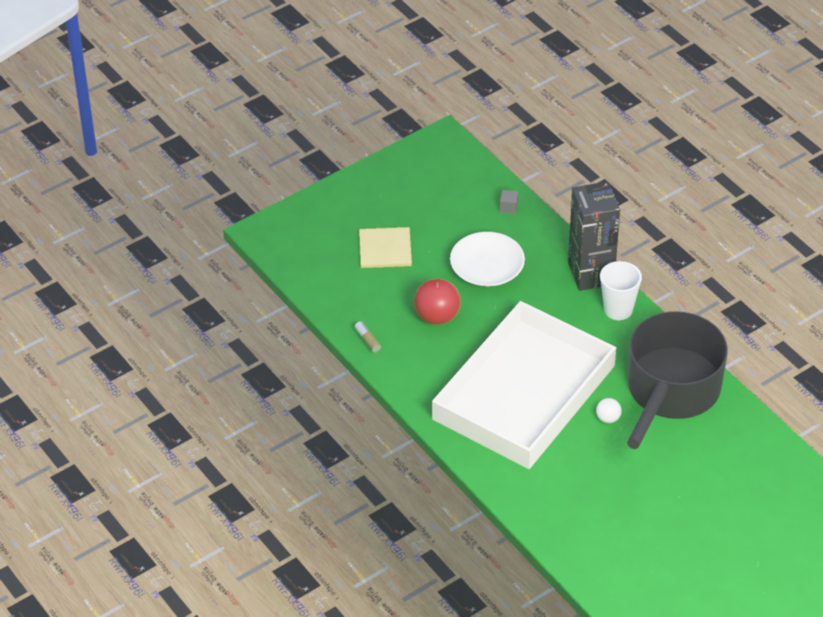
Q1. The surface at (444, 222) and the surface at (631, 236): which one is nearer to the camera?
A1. the surface at (444, 222)

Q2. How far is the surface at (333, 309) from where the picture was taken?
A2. 14.5 ft

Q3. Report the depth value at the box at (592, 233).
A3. 14.2 ft

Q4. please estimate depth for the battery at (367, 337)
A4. 14.2 ft

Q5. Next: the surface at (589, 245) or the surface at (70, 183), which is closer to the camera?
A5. the surface at (589, 245)

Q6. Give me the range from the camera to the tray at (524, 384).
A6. 14.0 ft

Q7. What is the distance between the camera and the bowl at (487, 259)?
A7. 14.7 ft

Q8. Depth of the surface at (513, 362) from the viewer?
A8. 14.1 ft

